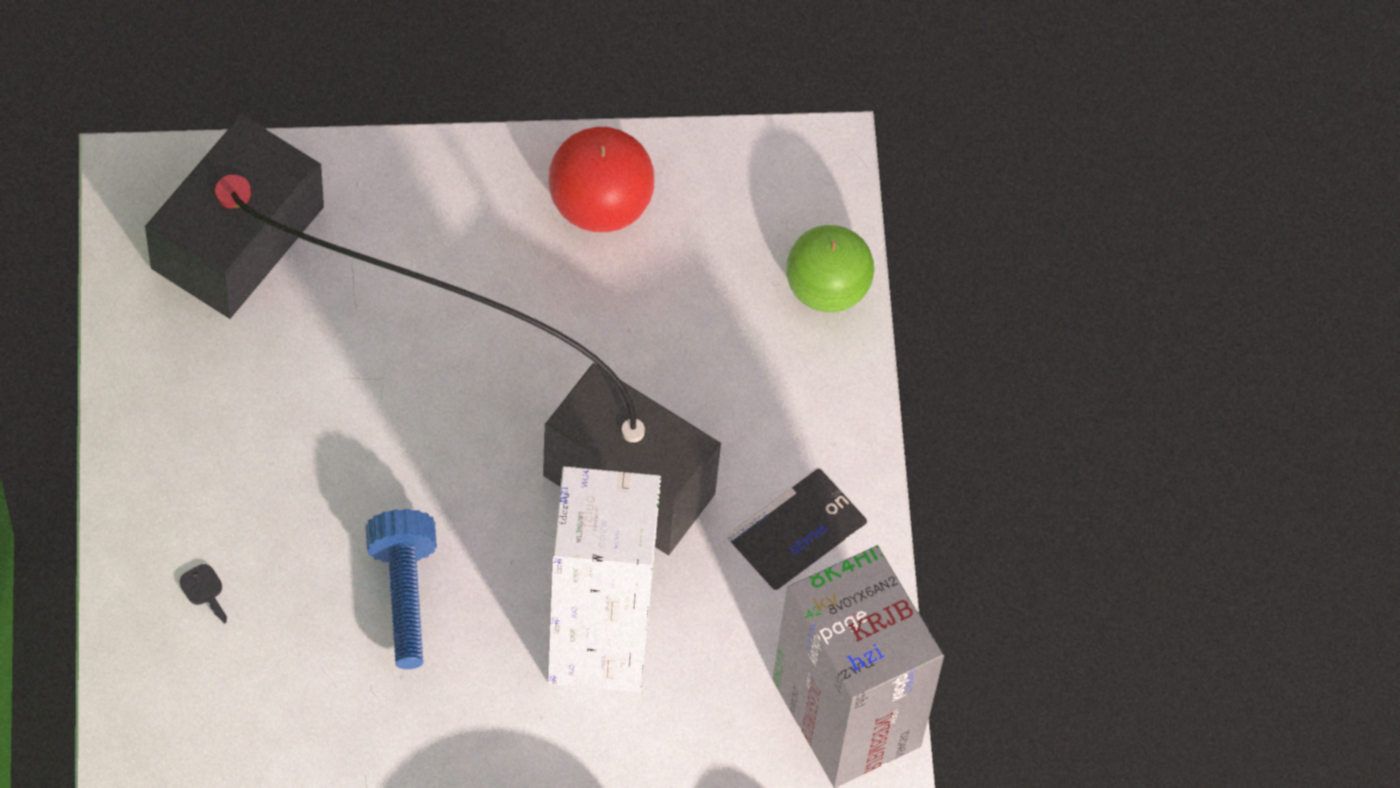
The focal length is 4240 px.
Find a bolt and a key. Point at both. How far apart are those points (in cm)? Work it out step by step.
Bolt: at (402, 554), depth ≈ 289.7 cm
Key: at (203, 588), depth ≈ 291.0 cm
Offset in the image plane ≈ 14.0 cm
Depth offset = 291.0 - 289.7 = 1.3 cm
Total distance = √(offset in the image plane² + depth offset²) = √(14.0² + 1.3²) = 14.1 cm
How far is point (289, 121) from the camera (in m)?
3.90
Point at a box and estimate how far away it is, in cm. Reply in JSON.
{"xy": [856, 666], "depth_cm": 273.9}
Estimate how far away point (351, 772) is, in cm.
285.8
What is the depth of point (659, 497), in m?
2.87
